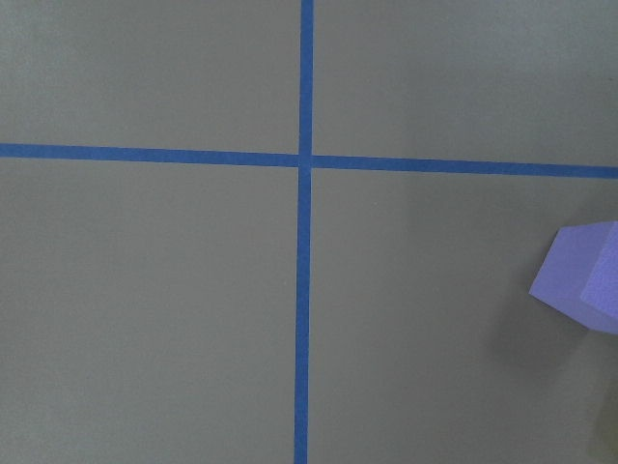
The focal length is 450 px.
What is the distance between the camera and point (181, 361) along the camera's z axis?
0.330 meters

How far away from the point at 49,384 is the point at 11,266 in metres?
0.090

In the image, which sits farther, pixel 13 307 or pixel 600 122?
pixel 600 122

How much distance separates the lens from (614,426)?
0.358 meters

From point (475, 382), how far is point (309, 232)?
17.5 cm

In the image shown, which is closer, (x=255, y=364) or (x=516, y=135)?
(x=255, y=364)

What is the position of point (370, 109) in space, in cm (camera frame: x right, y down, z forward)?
(4.8, -9.8, 35.4)

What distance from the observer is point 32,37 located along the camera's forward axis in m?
0.333

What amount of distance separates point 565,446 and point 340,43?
1.199 feet

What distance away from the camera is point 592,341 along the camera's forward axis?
0.360 m

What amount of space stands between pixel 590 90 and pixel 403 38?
0.538 feet

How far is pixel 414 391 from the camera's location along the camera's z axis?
345 millimetres

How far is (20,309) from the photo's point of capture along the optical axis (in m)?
0.322

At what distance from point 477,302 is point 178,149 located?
26.0 centimetres

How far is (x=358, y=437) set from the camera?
33.9 centimetres

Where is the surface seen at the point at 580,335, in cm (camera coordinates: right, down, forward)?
(21.9, 8.2, 36.0)

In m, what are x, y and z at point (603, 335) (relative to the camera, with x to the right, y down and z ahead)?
(0.239, 0.082, 0.361)

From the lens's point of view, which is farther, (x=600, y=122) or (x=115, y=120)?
(x=600, y=122)

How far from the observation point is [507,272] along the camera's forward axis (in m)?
0.357

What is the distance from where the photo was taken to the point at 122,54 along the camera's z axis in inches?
13.31

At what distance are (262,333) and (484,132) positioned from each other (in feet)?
0.776
